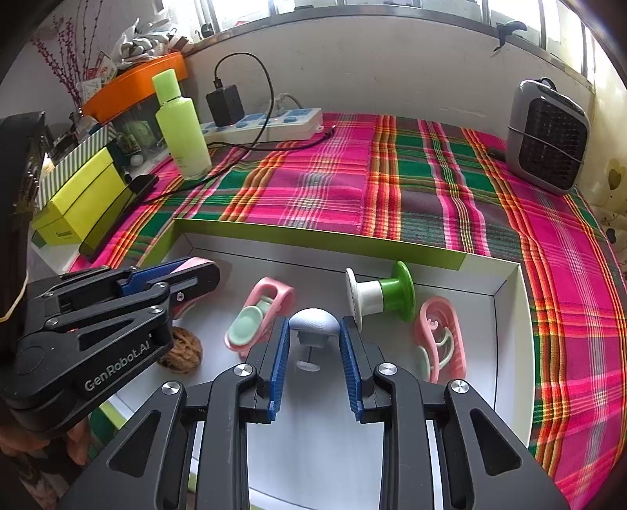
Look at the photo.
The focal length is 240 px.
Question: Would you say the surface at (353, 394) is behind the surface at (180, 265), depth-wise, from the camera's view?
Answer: No

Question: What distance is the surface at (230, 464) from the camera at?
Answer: Around 0.040 m

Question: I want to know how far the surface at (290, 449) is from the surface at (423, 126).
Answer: Around 0.415 m

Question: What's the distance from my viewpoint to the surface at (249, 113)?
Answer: Around 0.466 m

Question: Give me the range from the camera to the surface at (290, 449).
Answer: Around 0.096 m

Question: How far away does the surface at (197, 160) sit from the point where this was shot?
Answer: Around 0.264 m

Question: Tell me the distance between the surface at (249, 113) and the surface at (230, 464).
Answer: Around 0.592 m

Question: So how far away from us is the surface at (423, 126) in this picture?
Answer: Around 0.303 m

